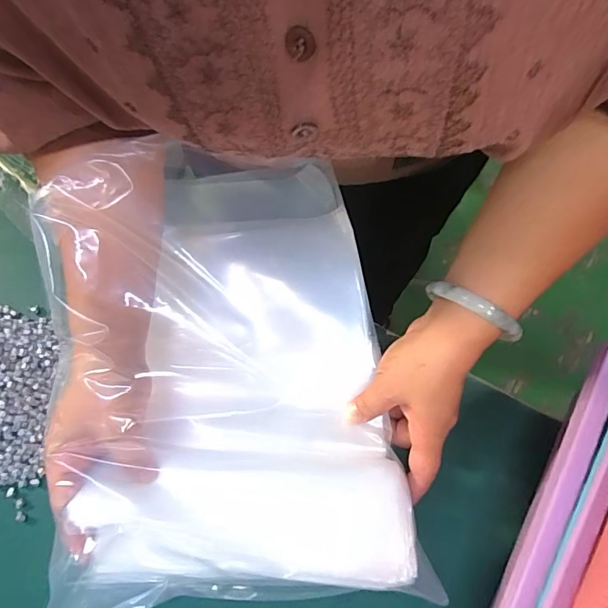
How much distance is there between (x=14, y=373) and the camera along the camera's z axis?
1.151 ft

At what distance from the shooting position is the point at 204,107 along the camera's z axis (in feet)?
0.674

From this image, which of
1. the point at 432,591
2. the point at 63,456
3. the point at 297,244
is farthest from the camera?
the point at 297,244

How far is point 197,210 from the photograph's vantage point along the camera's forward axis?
0.411 metres

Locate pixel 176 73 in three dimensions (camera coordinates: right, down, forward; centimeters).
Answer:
(-5.6, -9.8, 18.7)

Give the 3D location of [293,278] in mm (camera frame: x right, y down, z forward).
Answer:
(-12, -21, 386)

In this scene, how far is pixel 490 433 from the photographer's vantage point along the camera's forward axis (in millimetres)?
374

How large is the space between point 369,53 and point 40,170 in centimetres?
24.5

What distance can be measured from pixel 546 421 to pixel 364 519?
18.3cm

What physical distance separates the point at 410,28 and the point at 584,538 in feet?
0.948

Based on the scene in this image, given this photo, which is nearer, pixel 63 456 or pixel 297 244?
pixel 63 456

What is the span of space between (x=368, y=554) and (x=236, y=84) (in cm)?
29.1

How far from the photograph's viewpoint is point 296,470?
330 millimetres

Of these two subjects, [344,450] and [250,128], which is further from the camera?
[344,450]

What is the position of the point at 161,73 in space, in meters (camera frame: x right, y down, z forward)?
(-0.063, -0.099, 0.189)

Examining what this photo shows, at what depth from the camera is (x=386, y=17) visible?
0.530 feet

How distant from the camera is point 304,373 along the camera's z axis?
365mm

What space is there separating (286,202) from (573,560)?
338 mm

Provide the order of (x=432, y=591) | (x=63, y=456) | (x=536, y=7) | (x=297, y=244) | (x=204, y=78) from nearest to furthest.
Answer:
(x=536, y=7)
(x=204, y=78)
(x=63, y=456)
(x=432, y=591)
(x=297, y=244)

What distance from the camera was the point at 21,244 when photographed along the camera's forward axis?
42.3 centimetres

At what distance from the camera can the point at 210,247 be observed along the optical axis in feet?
1.317

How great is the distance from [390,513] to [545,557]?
92 mm

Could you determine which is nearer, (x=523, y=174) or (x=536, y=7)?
(x=536, y=7)
